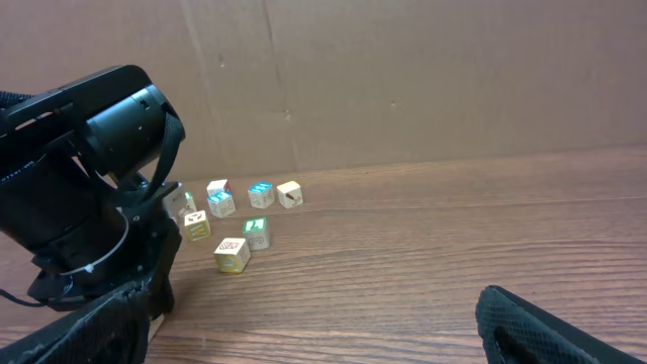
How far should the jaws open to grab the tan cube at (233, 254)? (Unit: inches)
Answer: 1.7
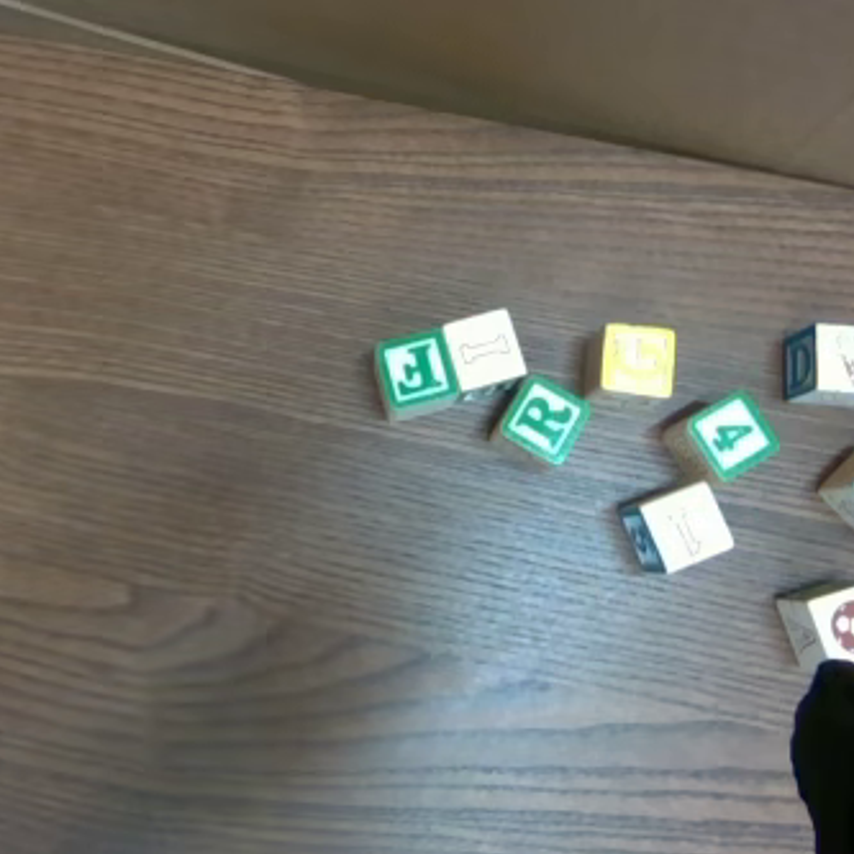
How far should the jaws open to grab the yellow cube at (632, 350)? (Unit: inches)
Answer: 1.4
